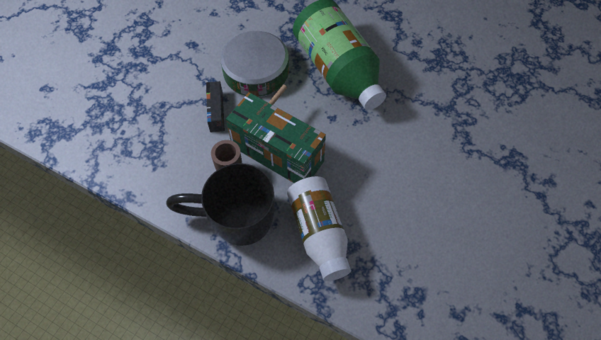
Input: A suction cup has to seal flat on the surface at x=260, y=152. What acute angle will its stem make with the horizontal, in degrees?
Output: 0°.
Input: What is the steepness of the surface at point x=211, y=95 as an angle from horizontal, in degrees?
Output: 0°.
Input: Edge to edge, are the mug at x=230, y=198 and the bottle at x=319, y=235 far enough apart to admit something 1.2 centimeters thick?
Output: Yes.
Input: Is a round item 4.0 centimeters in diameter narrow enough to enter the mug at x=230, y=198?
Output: Yes.
